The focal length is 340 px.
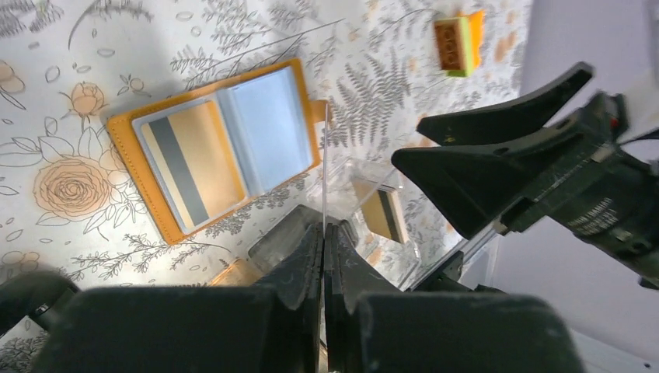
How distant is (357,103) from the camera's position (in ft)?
1.188

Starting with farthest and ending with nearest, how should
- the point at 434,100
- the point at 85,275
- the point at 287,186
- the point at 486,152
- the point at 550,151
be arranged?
1. the point at 434,100
2. the point at 287,186
3. the point at 85,275
4. the point at 486,152
5. the point at 550,151

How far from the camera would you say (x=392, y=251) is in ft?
1.633

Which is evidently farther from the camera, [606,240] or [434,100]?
[434,100]

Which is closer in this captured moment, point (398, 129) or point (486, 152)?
point (486, 152)

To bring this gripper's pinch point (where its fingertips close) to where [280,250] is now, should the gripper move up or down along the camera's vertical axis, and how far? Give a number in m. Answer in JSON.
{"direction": "down", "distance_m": 0.036}

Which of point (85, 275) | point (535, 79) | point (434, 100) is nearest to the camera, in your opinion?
point (85, 275)

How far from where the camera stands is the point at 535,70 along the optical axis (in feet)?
2.131

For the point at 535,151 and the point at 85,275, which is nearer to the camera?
the point at 535,151

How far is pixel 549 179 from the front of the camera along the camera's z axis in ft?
0.617

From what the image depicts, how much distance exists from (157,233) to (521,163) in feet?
0.839

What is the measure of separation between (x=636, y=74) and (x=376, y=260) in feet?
1.756

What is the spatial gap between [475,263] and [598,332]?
322mm

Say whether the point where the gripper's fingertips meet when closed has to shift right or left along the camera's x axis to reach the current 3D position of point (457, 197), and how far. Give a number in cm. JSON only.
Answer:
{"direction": "right", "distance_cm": 9.0}

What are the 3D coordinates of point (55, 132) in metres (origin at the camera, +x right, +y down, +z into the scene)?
(-0.163, -0.034, 0.196)

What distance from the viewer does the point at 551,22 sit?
60.3 centimetres

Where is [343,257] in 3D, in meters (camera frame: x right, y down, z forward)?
(0.004, 0.020, 0.100)

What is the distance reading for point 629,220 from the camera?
7.58 inches

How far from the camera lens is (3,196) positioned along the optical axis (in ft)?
0.616

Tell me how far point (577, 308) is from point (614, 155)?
0.792 metres

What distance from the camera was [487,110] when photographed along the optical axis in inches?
10.01

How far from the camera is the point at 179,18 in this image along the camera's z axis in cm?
22.3

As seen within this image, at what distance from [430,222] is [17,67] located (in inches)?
20.51

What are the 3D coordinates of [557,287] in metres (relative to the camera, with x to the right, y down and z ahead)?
(0.536, 0.230, 0.783)

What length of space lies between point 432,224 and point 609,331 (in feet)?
1.783

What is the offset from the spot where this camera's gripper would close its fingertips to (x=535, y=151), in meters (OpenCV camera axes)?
(0.116, -0.040, 0.036)

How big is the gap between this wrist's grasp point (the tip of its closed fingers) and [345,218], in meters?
0.170
